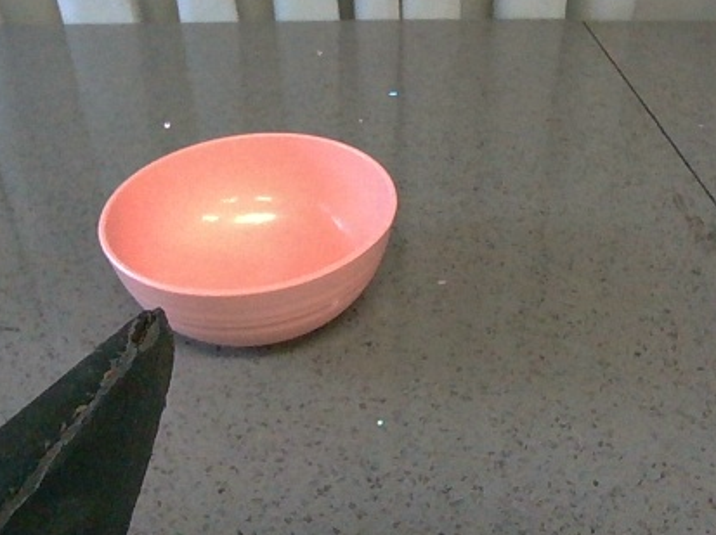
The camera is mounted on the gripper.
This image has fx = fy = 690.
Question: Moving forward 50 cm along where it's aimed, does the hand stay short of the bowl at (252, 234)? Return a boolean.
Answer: False

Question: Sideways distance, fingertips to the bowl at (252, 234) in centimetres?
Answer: Left by 7.5 cm

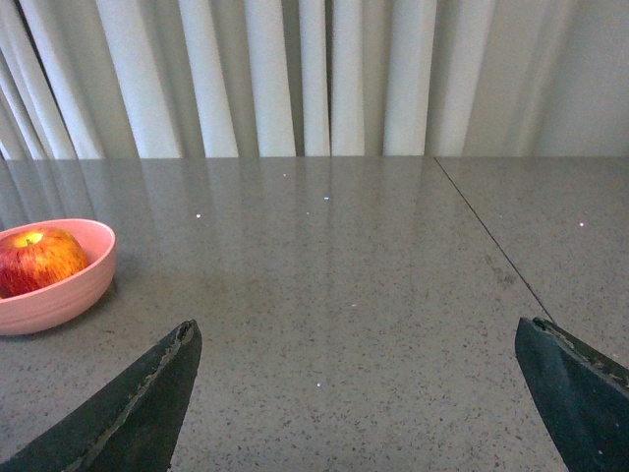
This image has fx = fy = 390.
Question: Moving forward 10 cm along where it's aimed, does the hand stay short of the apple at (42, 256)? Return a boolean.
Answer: True

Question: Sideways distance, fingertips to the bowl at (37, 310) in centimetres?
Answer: Left by 21.8 cm

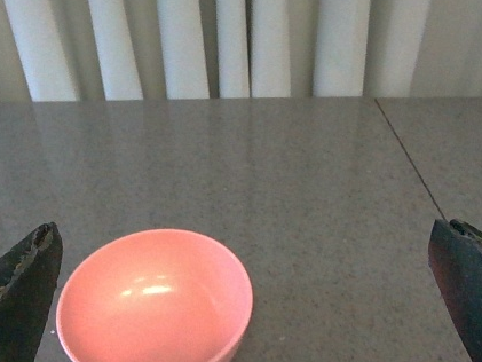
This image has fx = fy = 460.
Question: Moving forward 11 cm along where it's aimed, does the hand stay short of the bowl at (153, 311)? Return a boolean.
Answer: True

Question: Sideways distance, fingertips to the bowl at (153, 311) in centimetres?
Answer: Left by 4.1 cm

